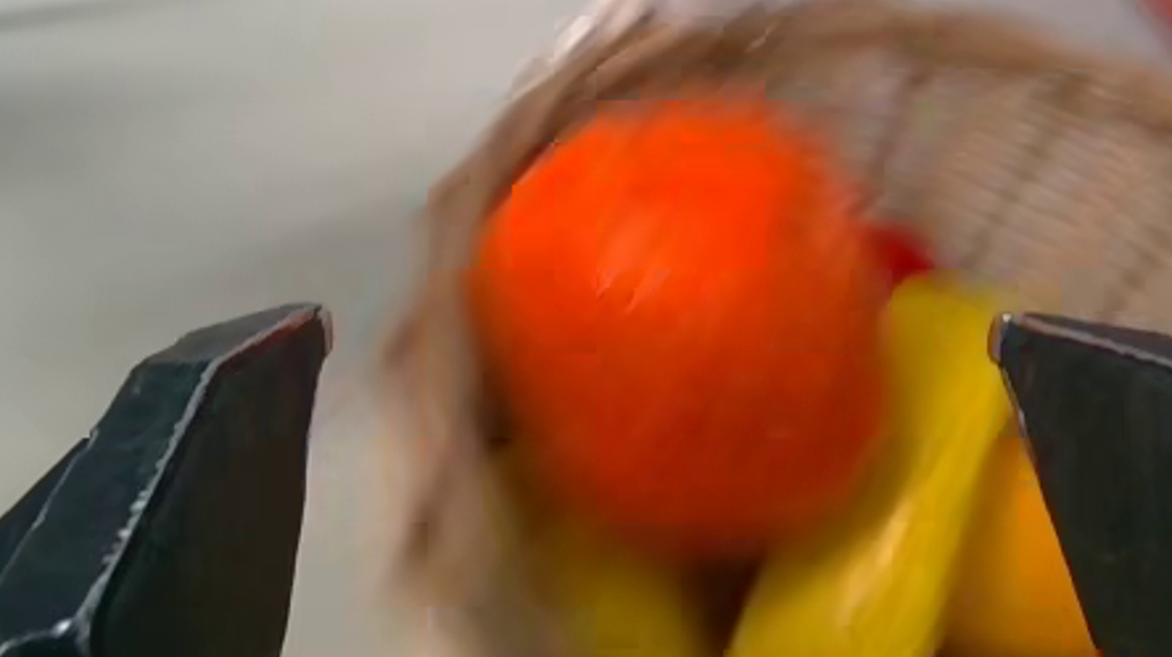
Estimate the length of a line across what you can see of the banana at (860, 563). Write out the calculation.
Actual span ≈ 2.6 cm
Opposite edges: (794, 543), (948, 590)
Span in the image = √((948 - 794)² + (590 - 543)²) = 161 px
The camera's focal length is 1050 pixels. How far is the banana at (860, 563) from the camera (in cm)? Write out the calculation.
Depth = focal length × actual span / span in the image = 1050 × 2.6 / 161 = 17.0 cm
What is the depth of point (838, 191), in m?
0.170
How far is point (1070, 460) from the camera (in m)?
0.091
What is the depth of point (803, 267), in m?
0.154
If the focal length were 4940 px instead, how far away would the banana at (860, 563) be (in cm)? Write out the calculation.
Depth = focal length × actual span / span in the image = 4940 × 2.6 / 161 = 79.8 cm
